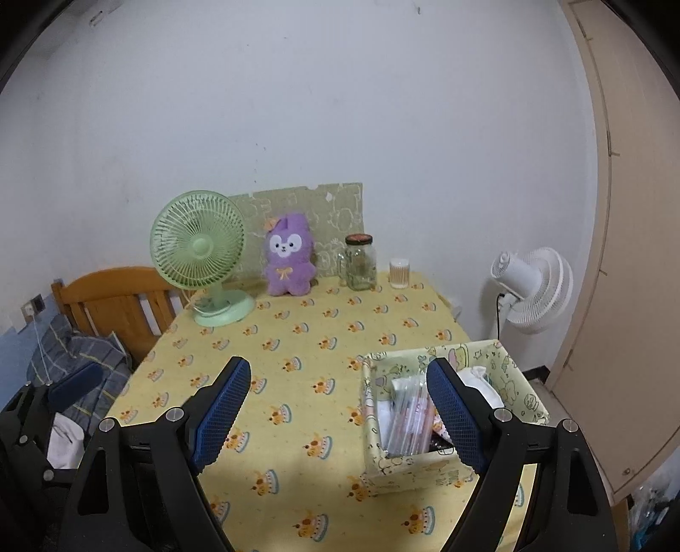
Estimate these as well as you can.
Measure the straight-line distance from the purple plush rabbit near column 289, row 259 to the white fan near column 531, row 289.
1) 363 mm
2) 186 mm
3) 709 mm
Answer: 3
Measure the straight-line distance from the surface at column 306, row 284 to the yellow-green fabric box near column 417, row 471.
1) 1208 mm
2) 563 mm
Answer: 2
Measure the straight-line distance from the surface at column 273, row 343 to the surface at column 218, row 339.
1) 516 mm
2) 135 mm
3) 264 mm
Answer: 2
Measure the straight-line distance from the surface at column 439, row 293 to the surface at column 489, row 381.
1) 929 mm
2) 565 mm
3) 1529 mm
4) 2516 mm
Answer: 2
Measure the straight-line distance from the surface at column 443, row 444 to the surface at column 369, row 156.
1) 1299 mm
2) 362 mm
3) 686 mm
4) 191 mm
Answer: 3
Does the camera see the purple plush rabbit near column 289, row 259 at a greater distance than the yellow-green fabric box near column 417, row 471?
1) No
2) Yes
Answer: 2
